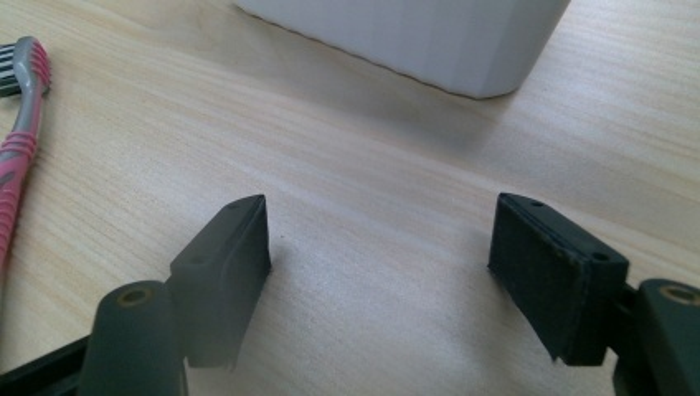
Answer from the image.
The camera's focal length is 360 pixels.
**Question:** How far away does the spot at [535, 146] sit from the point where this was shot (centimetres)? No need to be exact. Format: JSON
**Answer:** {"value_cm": 13}

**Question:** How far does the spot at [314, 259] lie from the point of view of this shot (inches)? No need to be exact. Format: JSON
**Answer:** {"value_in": 4}

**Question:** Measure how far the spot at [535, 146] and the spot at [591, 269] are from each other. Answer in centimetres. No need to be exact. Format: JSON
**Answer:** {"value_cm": 8}

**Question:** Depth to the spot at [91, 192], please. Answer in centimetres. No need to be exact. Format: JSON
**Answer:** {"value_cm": 12}

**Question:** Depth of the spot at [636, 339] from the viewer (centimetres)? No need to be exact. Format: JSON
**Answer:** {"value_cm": 6}

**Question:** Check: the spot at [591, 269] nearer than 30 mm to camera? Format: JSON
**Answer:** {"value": false}

